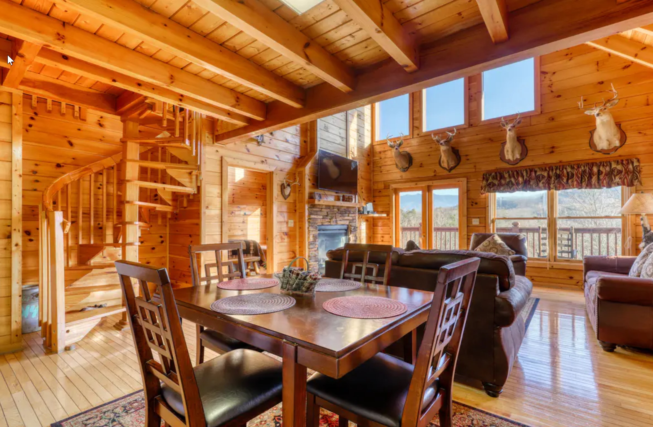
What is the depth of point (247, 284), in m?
2.00
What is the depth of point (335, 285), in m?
1.96
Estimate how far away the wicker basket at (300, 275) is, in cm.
171.8
